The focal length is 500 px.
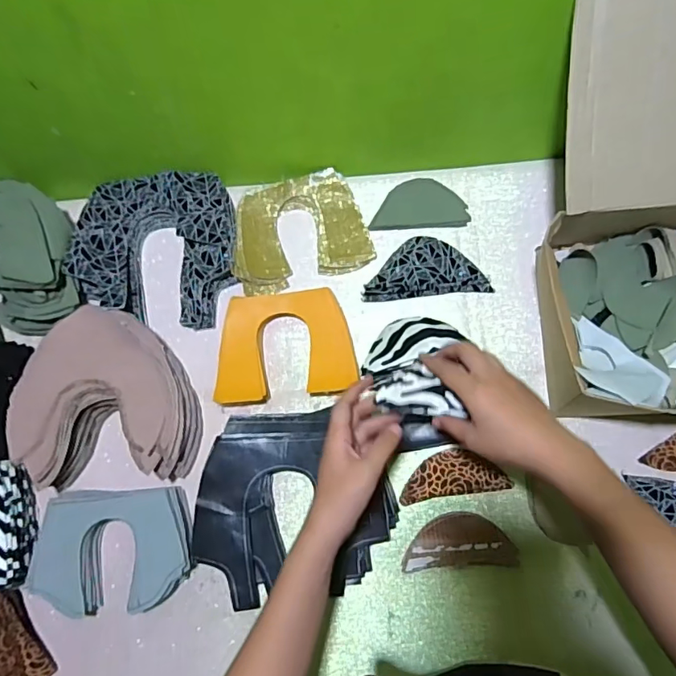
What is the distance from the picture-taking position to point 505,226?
60.8 cm

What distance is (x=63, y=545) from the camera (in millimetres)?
529

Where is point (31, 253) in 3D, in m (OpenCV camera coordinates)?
(-0.335, -0.088, 0.618)

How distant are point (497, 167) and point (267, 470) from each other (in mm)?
460

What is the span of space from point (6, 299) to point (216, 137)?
294 millimetres

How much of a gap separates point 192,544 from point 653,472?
491 mm

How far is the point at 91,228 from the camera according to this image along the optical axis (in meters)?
0.646

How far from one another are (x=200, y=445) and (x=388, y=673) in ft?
1.032

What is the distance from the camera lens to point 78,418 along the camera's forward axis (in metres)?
0.571

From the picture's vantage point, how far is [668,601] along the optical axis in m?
0.310

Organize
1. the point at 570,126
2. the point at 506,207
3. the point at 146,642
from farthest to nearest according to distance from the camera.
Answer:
1. the point at 506,207
2. the point at 146,642
3. the point at 570,126

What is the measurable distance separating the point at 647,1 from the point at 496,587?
545mm

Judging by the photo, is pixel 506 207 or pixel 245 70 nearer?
pixel 245 70

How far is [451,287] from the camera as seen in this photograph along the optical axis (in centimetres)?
58.8

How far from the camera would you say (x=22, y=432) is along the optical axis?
0.557 m

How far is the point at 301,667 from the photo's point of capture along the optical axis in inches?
14.10

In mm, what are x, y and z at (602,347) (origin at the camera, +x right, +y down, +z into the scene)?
(281, 12, 502)

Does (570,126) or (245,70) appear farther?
(245,70)

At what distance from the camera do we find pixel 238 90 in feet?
1.808

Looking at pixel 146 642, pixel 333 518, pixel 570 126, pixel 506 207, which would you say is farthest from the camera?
pixel 506 207

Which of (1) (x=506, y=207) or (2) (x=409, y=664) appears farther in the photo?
(1) (x=506, y=207)

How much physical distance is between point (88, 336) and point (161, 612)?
304mm

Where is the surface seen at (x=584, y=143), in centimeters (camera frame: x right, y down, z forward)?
(23.2, -17.8, 46.2)
